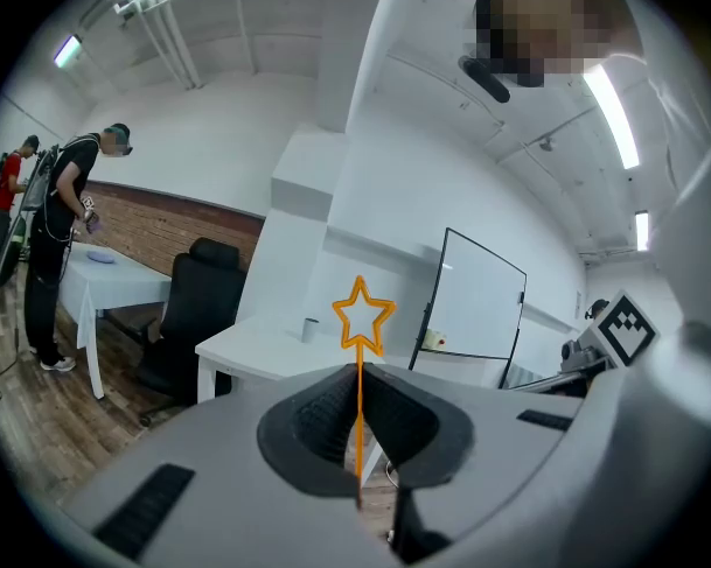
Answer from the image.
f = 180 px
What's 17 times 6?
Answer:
It's 102.
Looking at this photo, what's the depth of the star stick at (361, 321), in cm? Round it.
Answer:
approx. 136 cm
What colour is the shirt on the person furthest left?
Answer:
The shirt is red.
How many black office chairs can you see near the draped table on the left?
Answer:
There is one black office chair.
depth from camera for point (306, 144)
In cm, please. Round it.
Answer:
approx. 95 cm
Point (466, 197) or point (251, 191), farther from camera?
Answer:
point (466, 197)
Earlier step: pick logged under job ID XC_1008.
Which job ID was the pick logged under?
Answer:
The pick was logged under job ID XC_1008.
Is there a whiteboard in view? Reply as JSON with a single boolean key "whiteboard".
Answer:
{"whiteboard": true}
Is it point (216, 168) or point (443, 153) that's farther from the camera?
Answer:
point (443, 153)
